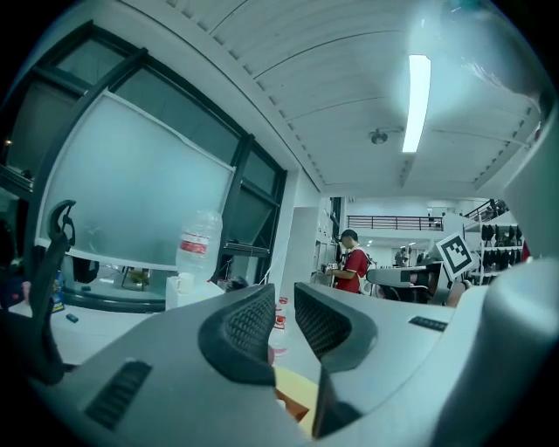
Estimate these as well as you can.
**Question:** Which is further into the scene, the spot at [271, 144] or the spot at [186, 214]? Use a full sentence.
**Answer:** Depth comparison of the spot at [271, 144] and the spot at [186, 214]: the farther is the spot at [271, 144].

**Question:** Find the distance between the spot at [295, 240] and the camera. Use a full sentence.
**Answer:** The spot at [295, 240] is at a depth of 187.6 centimetres.

**Question:** depth of the spot at [182, 187]
Use a full sentence.
**Answer:** The spot at [182, 187] is at a depth of 102.5 centimetres.

